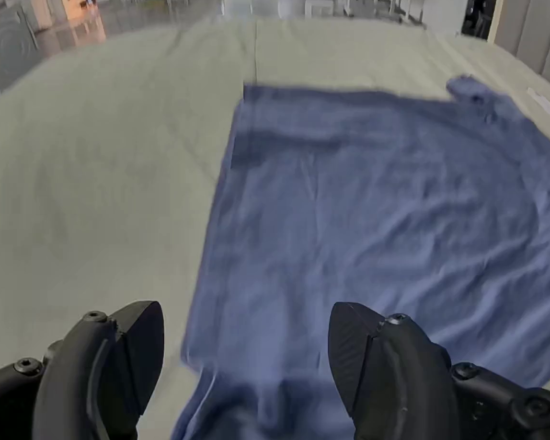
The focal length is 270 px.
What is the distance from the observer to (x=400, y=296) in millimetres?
213

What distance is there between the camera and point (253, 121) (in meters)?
0.349

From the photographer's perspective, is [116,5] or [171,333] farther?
[116,5]

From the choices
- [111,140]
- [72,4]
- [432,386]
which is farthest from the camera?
[72,4]

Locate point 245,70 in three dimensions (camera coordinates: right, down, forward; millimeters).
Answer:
(-51, -276, 453)

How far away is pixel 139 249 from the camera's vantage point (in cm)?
23.1

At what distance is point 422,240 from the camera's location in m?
0.246

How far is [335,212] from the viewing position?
26.3 centimetres

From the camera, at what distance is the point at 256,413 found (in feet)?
0.523

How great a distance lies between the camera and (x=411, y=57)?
54.2 centimetres

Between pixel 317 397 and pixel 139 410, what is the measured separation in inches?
5.23

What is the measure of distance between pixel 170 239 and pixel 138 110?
0.863 feet

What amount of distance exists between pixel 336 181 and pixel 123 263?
22.8cm

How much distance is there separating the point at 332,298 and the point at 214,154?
20.7cm

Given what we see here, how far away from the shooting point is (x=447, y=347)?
17.9cm

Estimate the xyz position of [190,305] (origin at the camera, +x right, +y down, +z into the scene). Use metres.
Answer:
(-0.065, 0.069, 0.205)

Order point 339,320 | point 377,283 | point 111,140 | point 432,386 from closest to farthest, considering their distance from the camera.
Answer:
1. point 432,386
2. point 339,320
3. point 377,283
4. point 111,140

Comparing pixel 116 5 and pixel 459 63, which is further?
pixel 116 5

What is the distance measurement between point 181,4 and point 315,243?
5.035 metres

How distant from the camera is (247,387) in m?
0.171

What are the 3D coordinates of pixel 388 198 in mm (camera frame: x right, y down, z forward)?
(121, -21, 276)

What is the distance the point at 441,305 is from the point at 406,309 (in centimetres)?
3.5

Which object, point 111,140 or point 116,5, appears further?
point 116,5
